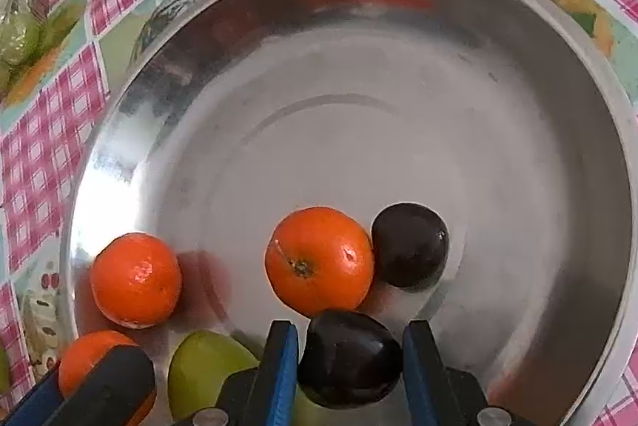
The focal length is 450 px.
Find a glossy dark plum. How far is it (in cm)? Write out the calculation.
Pixel: (351, 359)
Opposite edges: (341, 409), (363, 313)
Span in pixels = sqrt((363 - 341)**2 + (409 - 313)**2) = 98 px
Actual span ~ 2.7 cm
Depth = focal length * actual span / span in pixels = 450 * 2.7 / 98 = 12.4 cm
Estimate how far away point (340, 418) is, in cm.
15.1
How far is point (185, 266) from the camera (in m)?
0.19
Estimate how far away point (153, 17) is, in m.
0.25
